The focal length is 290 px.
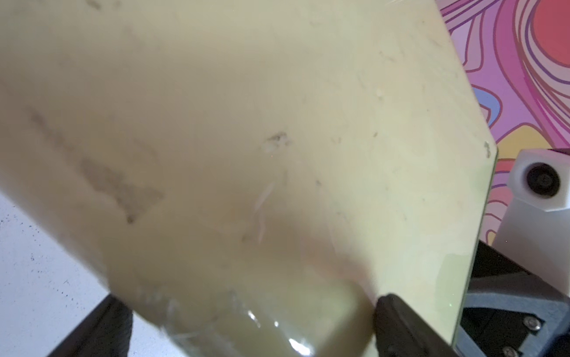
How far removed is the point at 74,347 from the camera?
0.072 metres

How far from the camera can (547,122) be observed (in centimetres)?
52.6

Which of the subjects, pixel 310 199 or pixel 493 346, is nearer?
pixel 310 199

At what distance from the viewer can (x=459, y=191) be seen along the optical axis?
15.9 centimetres

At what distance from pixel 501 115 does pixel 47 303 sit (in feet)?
2.308

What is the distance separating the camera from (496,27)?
21.19 inches

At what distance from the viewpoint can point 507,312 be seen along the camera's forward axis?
19.7 cm

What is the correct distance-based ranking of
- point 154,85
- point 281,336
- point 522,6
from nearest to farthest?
point 154,85 → point 281,336 → point 522,6

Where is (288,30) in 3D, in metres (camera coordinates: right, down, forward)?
(0.001, -0.044, 0.090)

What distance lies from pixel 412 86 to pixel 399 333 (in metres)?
0.101

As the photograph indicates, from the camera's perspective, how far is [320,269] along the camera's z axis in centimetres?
9.3

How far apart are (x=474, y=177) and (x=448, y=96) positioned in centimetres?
4.4

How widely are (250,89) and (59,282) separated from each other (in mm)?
244

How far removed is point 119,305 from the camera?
0.088 metres

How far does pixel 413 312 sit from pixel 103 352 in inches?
3.39

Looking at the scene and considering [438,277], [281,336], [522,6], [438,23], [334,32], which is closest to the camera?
[281,336]

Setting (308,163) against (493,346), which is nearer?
(308,163)

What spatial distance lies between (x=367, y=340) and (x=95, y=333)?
0.263 ft

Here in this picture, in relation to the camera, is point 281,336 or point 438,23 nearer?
point 281,336

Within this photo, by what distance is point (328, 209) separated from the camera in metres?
0.096

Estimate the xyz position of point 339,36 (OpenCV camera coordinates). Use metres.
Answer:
(0.020, -0.050, 0.108)

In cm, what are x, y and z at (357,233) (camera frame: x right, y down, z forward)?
(2.4, 1.7, 10.3)

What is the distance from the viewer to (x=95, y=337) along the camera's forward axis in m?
0.077
